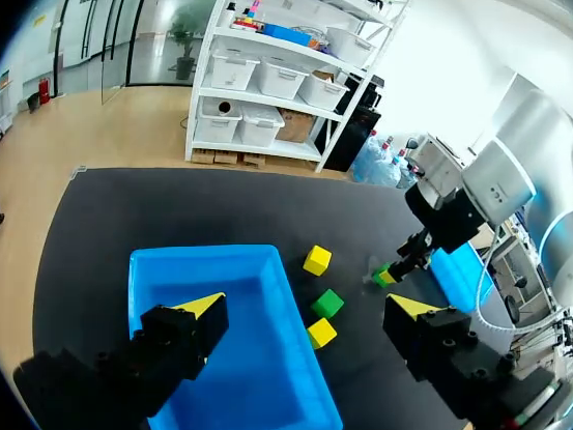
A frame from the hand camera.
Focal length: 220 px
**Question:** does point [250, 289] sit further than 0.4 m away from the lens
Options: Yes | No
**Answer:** No

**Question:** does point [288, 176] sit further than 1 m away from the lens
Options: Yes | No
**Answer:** No

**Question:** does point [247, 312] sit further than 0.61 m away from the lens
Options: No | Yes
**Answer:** No

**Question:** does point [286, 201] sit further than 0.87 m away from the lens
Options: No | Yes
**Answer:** No

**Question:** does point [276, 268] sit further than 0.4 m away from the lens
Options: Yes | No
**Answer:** No

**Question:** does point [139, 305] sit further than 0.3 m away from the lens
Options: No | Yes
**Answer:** No

